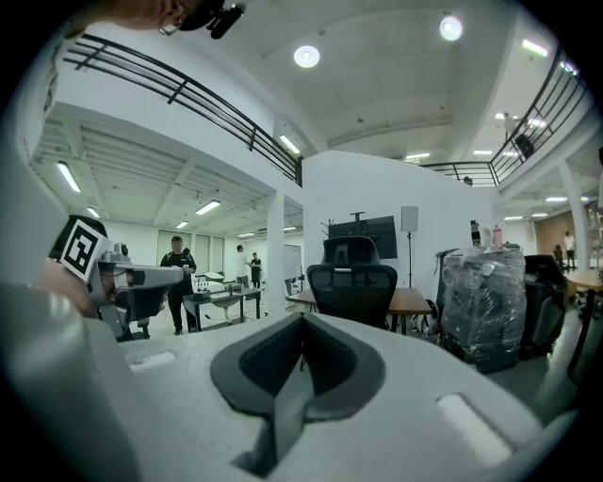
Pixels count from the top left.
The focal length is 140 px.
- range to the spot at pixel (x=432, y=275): 171 cm
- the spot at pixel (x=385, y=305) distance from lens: 61 cm
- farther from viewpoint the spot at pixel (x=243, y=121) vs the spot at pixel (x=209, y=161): The spot at pixel (x=243, y=121)
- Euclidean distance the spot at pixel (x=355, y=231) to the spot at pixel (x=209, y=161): 242 cm
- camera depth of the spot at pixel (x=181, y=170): 175 cm
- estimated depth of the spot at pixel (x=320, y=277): 79 cm
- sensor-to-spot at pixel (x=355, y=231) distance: 231 cm
